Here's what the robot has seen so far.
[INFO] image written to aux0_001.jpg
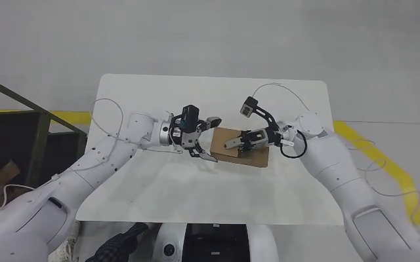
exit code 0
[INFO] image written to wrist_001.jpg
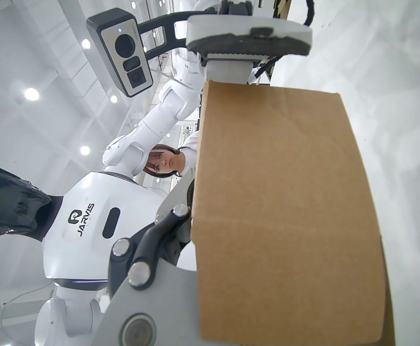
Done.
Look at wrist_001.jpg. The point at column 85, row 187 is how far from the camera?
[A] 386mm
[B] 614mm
[A] 386mm
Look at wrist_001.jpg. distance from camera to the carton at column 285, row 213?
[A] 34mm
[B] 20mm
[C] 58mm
[C] 58mm
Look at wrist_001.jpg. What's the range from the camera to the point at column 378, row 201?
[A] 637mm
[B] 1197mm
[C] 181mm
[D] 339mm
[C] 181mm
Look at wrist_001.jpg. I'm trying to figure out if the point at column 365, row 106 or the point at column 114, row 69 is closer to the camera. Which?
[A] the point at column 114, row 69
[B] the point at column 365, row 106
[A] the point at column 114, row 69
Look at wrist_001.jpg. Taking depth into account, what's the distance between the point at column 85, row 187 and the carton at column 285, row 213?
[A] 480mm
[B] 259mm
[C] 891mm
[A] 480mm
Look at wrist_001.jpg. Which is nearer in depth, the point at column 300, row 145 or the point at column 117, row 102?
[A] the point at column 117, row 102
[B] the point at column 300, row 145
[B] the point at column 300, row 145
